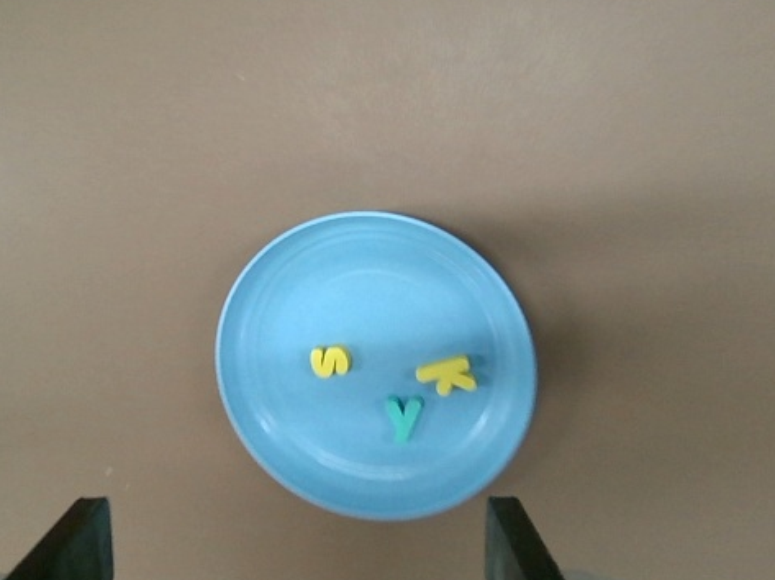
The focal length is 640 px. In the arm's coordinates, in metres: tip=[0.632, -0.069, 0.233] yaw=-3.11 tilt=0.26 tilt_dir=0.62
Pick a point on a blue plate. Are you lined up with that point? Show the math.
Blue plate: pixel (377, 284)
Where the gripper would land: (409, 282)
Gap right in the picture ≈ -0.019 m
Gap up in the picture ≈ -0.001 m
Picture right, in the arm's axes = (cos(yaw), sin(yaw)) = (cos(-3.11), sin(-3.11)) = (-1.000, -0.032)
Picture up, in the arm's axes = (-sin(yaw), cos(yaw)) = (0.032, -1.000)
Move = gap right × picture right + gap up × picture up = -0.019 × (-1.000, -0.032) + (-0.001) × (0.032, -1.000) = (0.019, 0.002) m
Target = tip + move = (0.632, -0.069) + (0.019, 0.002) = (0.651, -0.067) m
Distance to move = √(0.019² + 0.002²) = 0.019 m
Lined up (within 0.02 m)? 0.019 < 0.02, so yes
